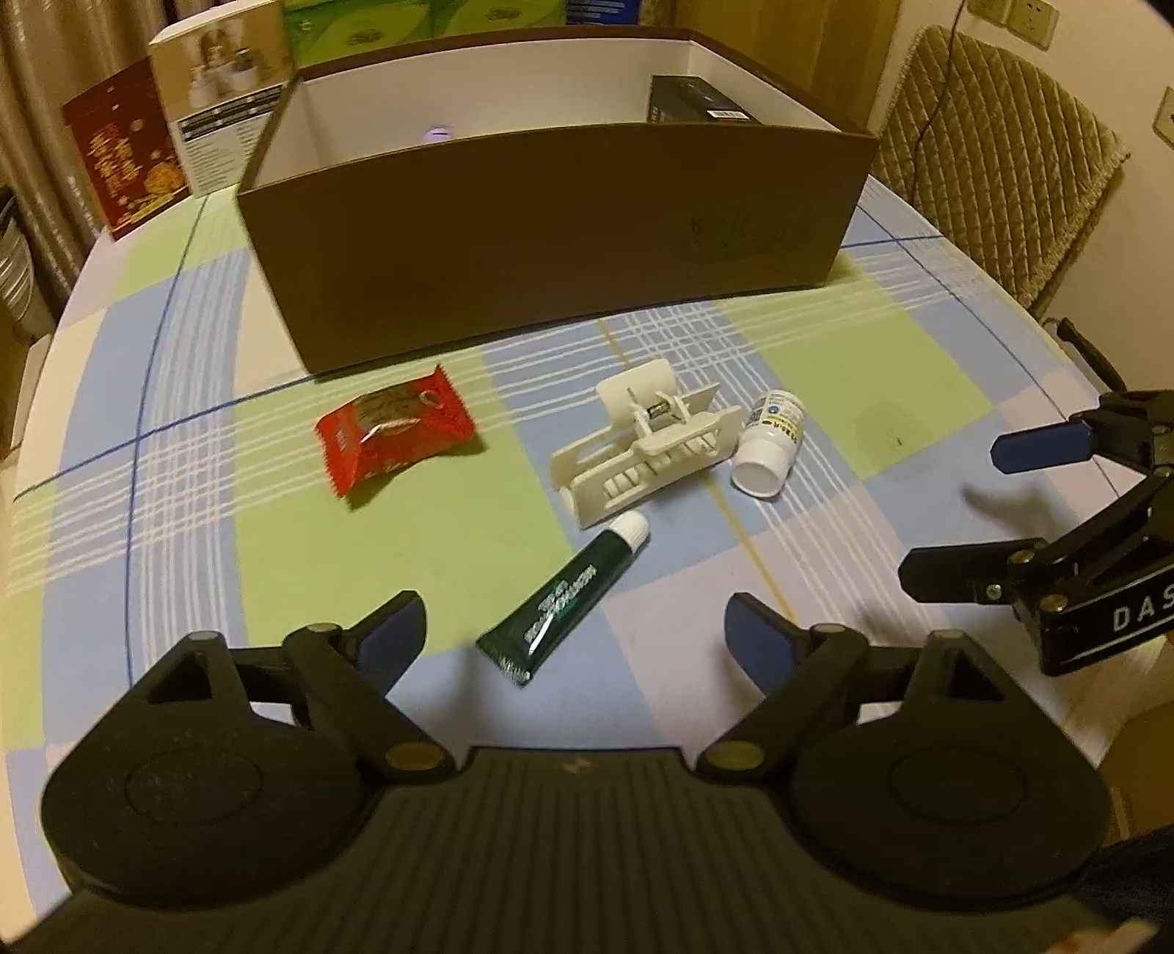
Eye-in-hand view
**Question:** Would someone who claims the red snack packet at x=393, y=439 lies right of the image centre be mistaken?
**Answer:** yes

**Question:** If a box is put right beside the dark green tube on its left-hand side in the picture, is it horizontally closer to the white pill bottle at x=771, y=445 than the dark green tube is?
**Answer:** no

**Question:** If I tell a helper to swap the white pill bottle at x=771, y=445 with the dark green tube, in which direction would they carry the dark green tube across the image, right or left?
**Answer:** right

